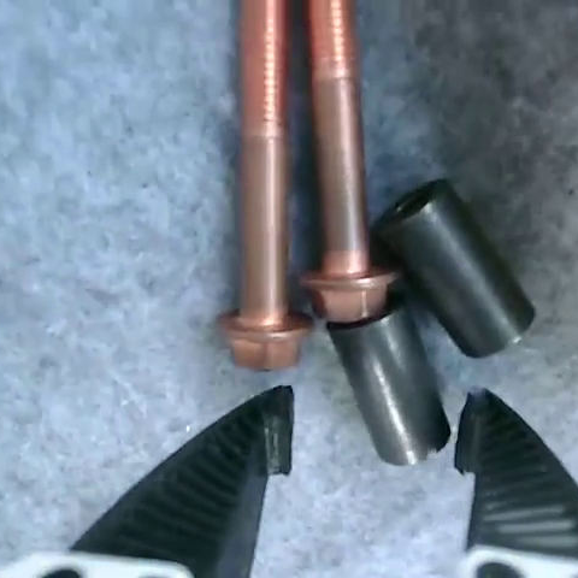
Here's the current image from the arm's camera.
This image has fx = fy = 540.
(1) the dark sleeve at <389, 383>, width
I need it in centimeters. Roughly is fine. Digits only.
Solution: 2
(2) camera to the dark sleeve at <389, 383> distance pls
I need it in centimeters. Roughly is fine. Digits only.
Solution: 11
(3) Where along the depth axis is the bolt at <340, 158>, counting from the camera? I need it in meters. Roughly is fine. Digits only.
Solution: 0.10
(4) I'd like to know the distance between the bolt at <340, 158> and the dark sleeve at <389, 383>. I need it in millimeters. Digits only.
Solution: 45
